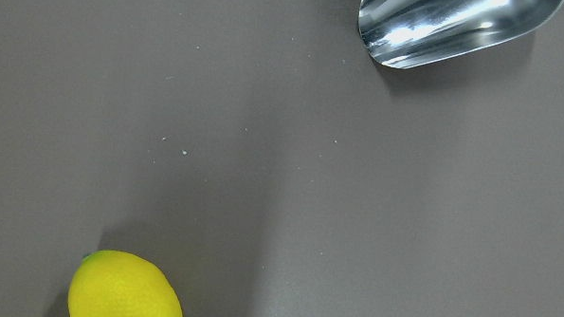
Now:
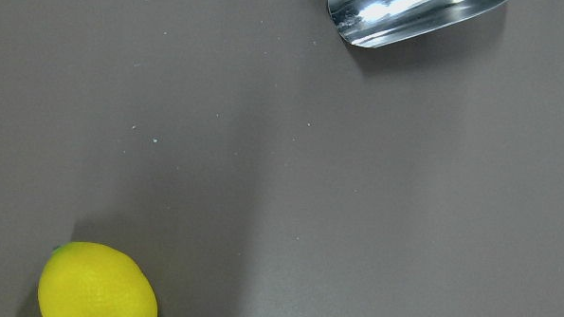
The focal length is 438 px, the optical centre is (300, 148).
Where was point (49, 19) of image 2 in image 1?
[85, 30]
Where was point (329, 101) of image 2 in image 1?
[356, 119]
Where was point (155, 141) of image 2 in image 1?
[185, 153]
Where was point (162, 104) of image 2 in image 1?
[192, 117]
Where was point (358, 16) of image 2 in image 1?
[388, 37]
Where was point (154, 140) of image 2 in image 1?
[184, 152]
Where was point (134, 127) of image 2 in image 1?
[164, 139]
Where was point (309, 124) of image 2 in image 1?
[336, 141]
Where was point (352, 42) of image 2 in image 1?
[381, 62]
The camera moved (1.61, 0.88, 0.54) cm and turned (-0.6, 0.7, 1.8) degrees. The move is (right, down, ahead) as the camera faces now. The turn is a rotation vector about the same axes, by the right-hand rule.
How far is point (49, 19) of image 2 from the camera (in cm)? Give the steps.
Same point in image 1: (85, 30)
Lens distortion: small
Without the rotation = (85, 30) rotated by (0.6, -0.7, -1.8) degrees = (74, 31)
Parallax in x = 74 - 49 = 25 px
Pixels from centre = 74 - 300 = -226 px
Depth = (focal length · move right - pixels from centre · move ahead) / parallax = (438 · 1.61 - (-226) · 0.54) / 25 = (705.18 - (-122.04)) / 25 = 827.22 / 25 = 33.1 cm
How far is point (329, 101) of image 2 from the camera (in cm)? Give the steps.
Same point in image 1: (356, 119)
Lens distortion: small
Without the rotation = (356, 119) rotated by (0.6, -0.7, -1.8) degrees = (350, 113)
Parallax in x = 350 - 329 = 21 px
Pixels from centre = 350 - 300 = 50 px
Depth = (focal length · move right - pixels from centre · move ahead) / parallax = (438 · 1.61 - 50 · 0.54) / 21 = (705.18 - 27) / 21 = 678.18 / 21 = 32.3 cm
